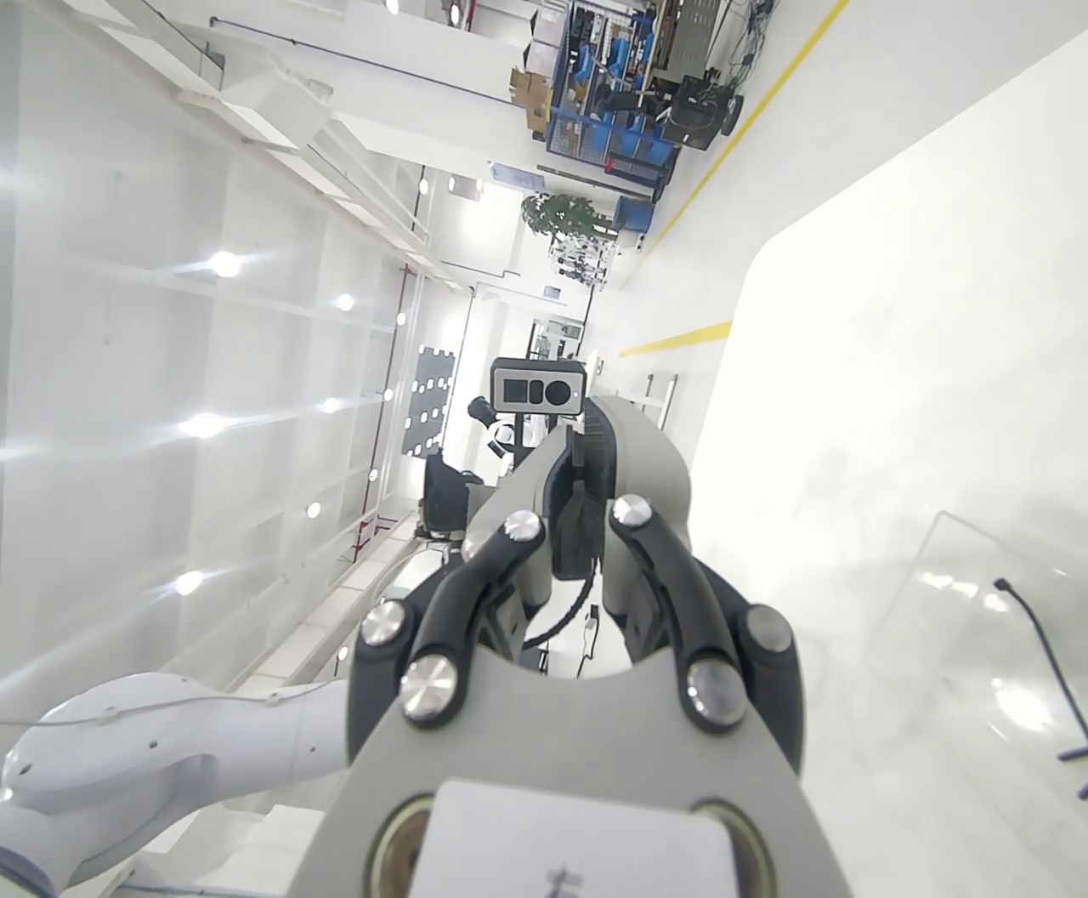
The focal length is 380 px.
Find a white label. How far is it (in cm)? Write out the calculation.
Pixel: (493, 840)
Opposite edges: (425, 838), (728, 838)
Size in pixels = 728 - 425 = 303 px
Real size: about 3.5 cm
Distance = focal length * real size / size in pixels = 380 * 3.5 / 303 = 4.4 cm
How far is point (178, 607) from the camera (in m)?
4.23
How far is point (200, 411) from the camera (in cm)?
411.8
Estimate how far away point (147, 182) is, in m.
3.40
